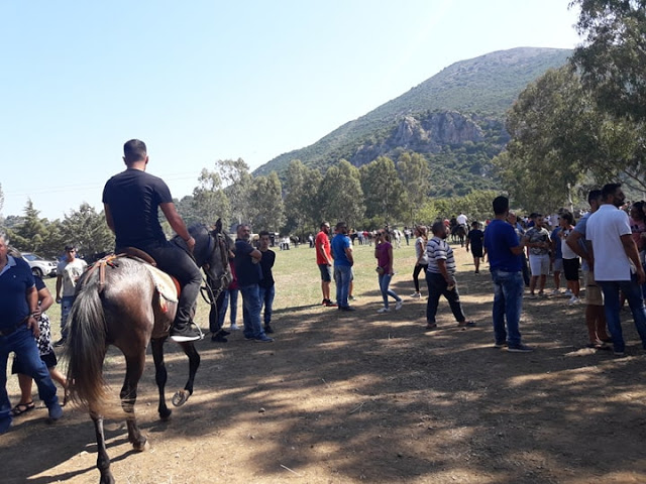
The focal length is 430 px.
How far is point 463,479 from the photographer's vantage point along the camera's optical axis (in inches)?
130

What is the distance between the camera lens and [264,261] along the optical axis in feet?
29.9

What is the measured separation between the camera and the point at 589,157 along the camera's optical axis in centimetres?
1580

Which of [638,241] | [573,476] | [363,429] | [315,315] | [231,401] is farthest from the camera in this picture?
[315,315]

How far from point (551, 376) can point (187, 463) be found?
439 centimetres

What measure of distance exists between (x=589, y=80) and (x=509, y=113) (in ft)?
50.1

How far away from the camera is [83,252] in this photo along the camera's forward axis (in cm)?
4684

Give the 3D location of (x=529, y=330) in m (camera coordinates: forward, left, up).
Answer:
(7.84, -3.76, -1.61)

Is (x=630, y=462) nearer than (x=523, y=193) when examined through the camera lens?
Yes

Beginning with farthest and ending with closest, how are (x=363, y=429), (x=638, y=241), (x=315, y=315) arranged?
1. (x=315, y=315)
2. (x=638, y=241)
3. (x=363, y=429)

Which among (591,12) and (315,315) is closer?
(315,315)

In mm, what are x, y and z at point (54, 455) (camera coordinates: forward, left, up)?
(4270, 2668, -2117)

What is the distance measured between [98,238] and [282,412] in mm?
52250

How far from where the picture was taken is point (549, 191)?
90.6 ft

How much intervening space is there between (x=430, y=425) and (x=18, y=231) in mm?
56648

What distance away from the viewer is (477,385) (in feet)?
17.4

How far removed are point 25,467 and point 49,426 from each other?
3.50 ft

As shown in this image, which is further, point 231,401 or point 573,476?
point 231,401

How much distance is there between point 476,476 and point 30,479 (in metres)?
3.83

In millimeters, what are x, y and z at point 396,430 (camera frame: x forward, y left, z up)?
(4223, -718, -1846)

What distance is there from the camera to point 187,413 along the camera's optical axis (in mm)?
5086

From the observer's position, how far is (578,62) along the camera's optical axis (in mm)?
16156

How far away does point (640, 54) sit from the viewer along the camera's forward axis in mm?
14305
